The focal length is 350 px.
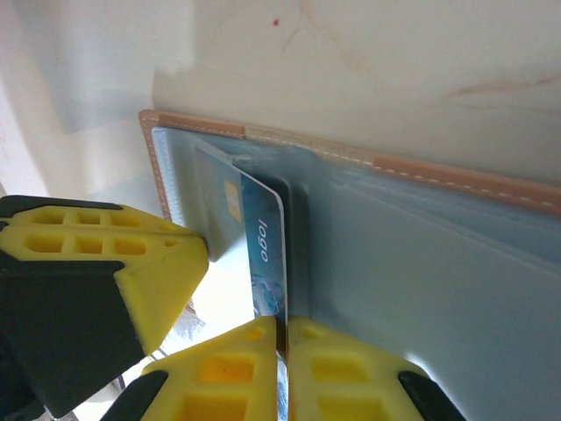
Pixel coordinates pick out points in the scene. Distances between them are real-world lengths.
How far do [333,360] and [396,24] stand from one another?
2.64 inches

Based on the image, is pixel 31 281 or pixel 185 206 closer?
pixel 31 281

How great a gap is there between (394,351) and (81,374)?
95 millimetres

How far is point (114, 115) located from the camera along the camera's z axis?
6.36 inches

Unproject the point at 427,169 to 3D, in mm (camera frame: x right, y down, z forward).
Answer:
(31, -8, 71)

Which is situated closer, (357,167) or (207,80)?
(357,167)

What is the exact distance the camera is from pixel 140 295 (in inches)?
4.09

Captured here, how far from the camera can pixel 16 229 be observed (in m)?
0.105

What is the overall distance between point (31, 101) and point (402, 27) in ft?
0.892

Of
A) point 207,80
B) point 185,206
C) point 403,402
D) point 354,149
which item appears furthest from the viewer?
point 185,206

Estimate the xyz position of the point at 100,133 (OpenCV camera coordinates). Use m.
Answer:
(-0.095, -0.041, 0.182)

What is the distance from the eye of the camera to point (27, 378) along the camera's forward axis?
9.8 centimetres

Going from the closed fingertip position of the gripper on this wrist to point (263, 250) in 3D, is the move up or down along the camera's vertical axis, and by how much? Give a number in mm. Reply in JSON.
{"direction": "up", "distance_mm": 22}

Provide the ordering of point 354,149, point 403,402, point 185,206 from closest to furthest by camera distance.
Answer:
point 403,402 < point 354,149 < point 185,206

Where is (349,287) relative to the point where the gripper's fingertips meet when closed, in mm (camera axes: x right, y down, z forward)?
(19, -11, 7)

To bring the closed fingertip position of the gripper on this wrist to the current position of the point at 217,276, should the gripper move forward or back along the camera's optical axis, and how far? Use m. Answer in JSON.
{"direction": "forward", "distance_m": 0.050}

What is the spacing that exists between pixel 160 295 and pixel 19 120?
0.276 meters

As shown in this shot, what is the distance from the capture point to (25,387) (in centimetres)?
10.8

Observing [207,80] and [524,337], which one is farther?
[207,80]

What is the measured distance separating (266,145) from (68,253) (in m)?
0.067

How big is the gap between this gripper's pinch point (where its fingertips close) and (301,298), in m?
0.021

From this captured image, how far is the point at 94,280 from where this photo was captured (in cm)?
9.6

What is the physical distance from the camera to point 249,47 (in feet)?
0.296

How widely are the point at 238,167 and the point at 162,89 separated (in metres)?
0.050

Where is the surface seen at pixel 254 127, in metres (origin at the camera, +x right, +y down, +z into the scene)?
(-0.007, -0.024, 0.101)

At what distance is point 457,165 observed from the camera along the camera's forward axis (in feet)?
0.222

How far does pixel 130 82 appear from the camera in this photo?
139mm
